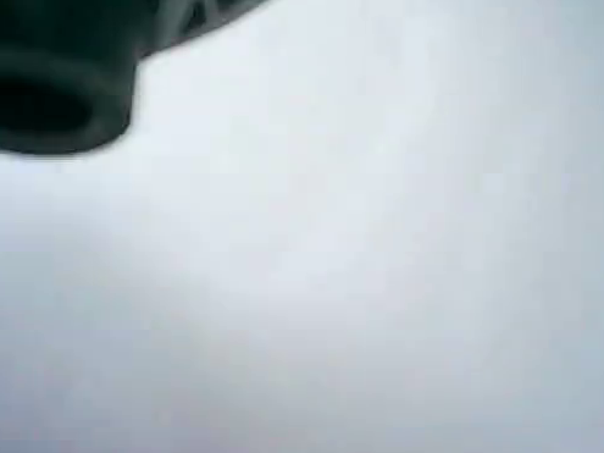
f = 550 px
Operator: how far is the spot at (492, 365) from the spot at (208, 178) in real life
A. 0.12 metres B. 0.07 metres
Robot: A
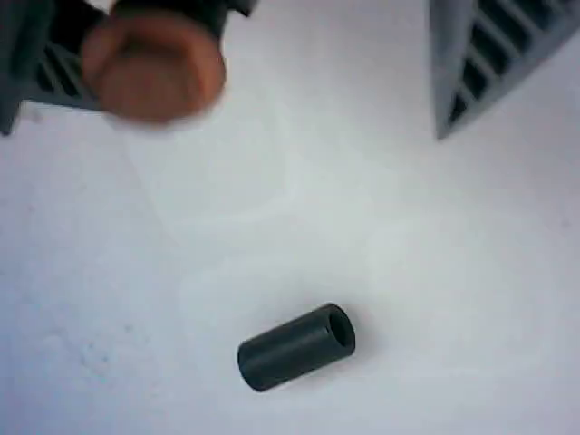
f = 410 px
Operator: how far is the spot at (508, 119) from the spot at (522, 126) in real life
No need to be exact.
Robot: 0.01 metres
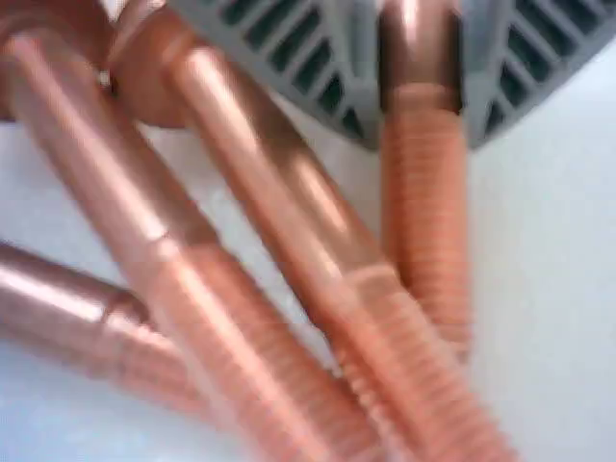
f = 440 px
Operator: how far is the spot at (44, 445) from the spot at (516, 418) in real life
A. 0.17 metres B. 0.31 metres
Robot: A
